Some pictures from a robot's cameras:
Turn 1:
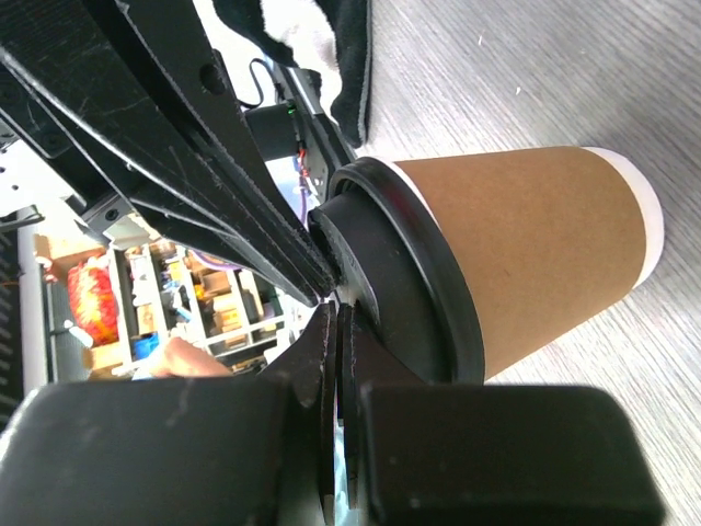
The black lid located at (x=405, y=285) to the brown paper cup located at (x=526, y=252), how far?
Straight line: 3.6 centimetres.
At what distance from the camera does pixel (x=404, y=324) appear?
About 10.8 centimetres from the camera.
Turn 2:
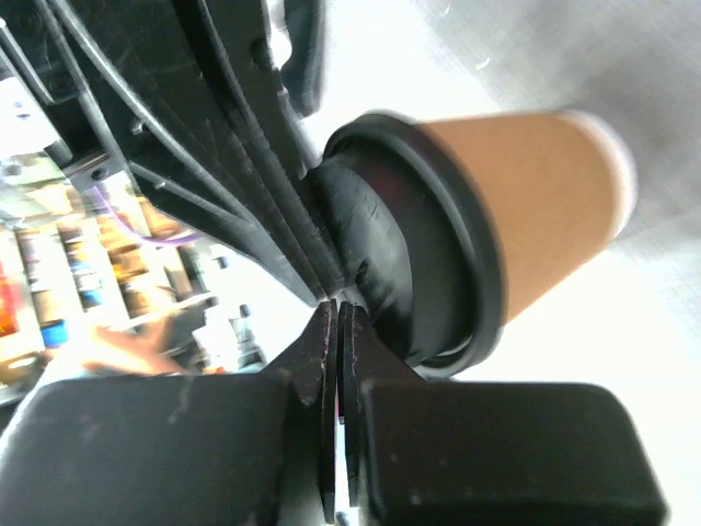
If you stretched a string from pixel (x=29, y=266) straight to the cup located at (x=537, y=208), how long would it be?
I'd say 407.2 centimetres.
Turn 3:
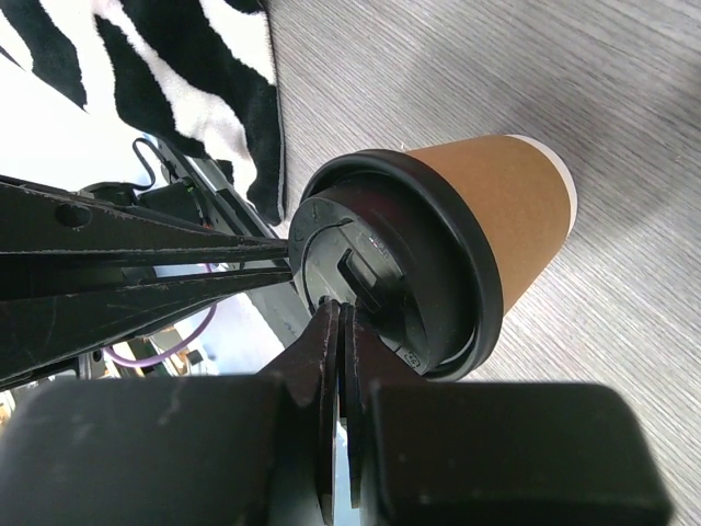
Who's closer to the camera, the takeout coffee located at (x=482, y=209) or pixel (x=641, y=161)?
The takeout coffee located at (x=482, y=209) is the nearer one.
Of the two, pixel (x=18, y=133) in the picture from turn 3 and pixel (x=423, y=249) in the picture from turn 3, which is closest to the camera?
Should be pixel (x=423, y=249) in the picture from turn 3.
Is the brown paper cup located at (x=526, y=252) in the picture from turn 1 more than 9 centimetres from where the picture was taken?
Yes
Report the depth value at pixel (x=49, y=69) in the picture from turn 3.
30.6 centimetres, roughly.
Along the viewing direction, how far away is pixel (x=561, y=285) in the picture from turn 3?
Maybe 20.4 centimetres.
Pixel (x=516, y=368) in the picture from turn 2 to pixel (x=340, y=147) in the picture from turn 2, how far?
About 17.8 centimetres.
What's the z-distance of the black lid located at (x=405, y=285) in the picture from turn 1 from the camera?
10.8 centimetres, roughly.
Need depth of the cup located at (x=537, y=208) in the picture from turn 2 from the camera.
The cup located at (x=537, y=208) in the picture from turn 2 sits about 12.7 centimetres away.
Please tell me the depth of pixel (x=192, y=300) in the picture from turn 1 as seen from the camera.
Around 361.7 centimetres.
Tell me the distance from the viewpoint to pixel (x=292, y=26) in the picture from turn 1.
31.7 centimetres or so.
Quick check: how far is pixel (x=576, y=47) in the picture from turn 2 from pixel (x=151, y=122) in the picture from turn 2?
About 15.1 centimetres, straight-line.
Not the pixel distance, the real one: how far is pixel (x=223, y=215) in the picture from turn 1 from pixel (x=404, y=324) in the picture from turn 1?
Approximately 6.8 centimetres.
